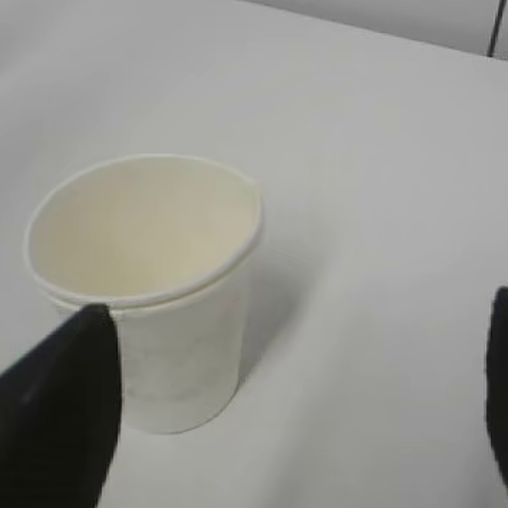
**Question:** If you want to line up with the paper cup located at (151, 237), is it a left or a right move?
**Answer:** I'd say left.

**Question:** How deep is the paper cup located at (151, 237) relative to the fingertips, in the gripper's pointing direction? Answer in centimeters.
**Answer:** It's 14.4cm.

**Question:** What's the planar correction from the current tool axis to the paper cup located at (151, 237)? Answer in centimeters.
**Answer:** It's 5.7cm left and 5.5cm down.

